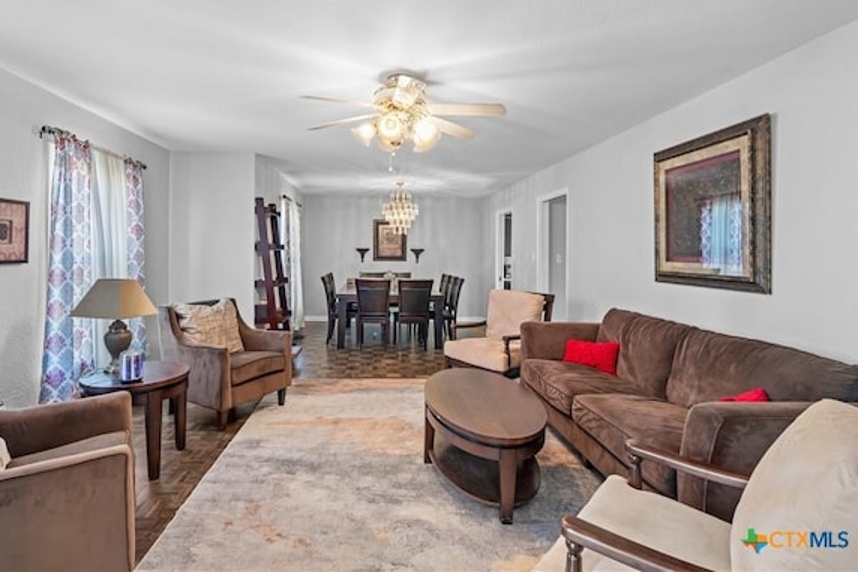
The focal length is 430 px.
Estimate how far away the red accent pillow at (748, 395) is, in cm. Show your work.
Edges: (720, 398), (770, 398)
Real size ≈ 22.4 cm
Size in the image = 770 - 720 = 50 px
Depth = focal length * real size / size in the image = 430 * 22.4 / 50 = 192.6 cm
